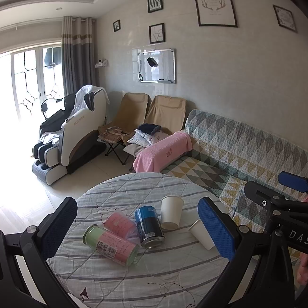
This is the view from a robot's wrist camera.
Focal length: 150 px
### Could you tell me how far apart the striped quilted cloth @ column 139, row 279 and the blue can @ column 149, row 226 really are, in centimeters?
15

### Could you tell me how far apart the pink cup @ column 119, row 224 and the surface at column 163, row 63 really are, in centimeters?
177

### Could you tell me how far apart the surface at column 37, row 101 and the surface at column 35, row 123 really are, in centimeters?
42

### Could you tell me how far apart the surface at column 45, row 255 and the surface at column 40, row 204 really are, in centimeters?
172

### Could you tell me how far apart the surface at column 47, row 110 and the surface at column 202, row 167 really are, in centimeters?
220

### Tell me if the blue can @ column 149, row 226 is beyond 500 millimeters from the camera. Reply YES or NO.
NO.

